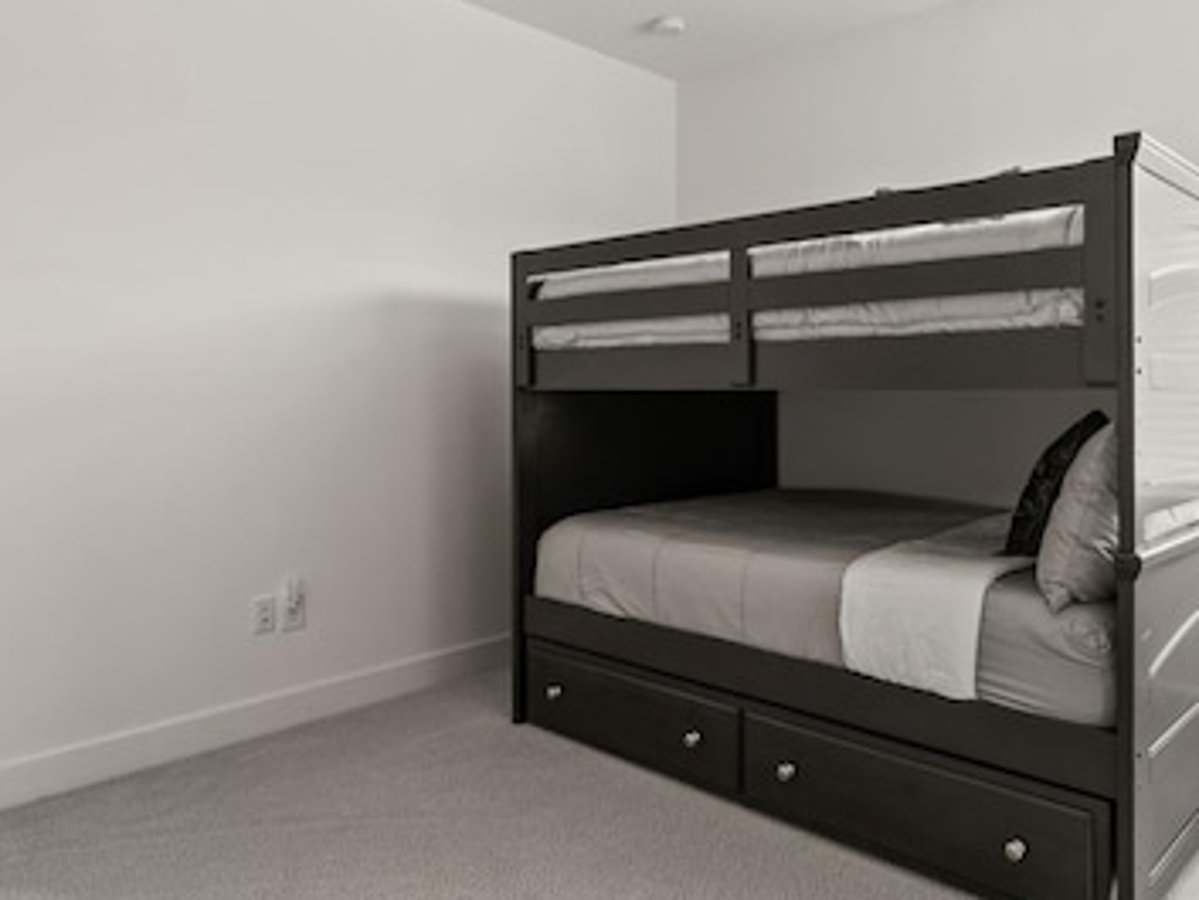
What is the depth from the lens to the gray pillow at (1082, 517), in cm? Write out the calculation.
Edges: (1099, 428), (1098, 602)
Real size across the view ≈ 35.9 cm
Size in the image = √((1099 − 1098)² + (602 − 428)²) = 174 px
Focal length ≈ 970 px
Depth = focal length × real size / size in the image = 970 × 35.9 / 174 = 200.1 cm
